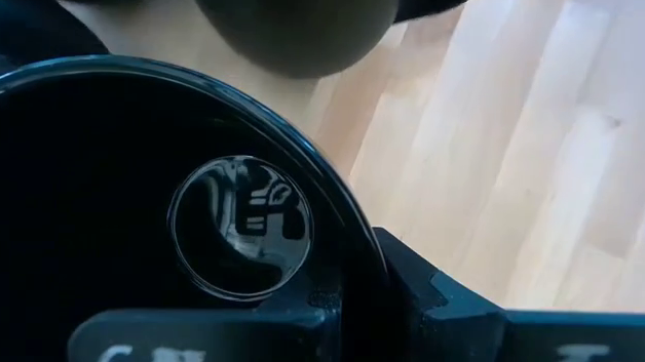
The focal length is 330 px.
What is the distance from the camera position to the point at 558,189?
33.3 centimetres

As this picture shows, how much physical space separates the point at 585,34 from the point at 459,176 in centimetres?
19.8

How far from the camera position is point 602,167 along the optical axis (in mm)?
330

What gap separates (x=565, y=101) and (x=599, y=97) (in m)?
0.033

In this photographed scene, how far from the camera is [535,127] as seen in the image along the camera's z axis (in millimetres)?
339

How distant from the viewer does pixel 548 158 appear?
0.336 m

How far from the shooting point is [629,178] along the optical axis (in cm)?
32.7

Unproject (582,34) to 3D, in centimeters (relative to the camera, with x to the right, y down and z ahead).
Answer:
(27.0, -15.3, 34.1)

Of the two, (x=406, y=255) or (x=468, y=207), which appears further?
(x=468, y=207)

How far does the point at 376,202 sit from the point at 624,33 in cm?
30.8

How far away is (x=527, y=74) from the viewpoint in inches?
13.52

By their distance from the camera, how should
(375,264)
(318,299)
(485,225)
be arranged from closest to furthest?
(318,299) → (375,264) → (485,225)

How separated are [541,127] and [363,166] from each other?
18.8cm

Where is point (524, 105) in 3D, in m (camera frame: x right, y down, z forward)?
(0.209, -0.079, 0.342)

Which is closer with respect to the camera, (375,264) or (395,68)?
(375,264)

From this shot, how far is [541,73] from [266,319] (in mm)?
407

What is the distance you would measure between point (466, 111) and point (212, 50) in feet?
0.939

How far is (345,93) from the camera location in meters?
0.359

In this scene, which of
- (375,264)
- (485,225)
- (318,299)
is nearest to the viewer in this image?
(318,299)

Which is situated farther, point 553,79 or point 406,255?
point 553,79

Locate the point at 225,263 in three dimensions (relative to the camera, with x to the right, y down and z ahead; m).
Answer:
(-0.045, 0.038, 0.152)

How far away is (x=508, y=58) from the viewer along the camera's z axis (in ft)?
1.136

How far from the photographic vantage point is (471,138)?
0.344 m
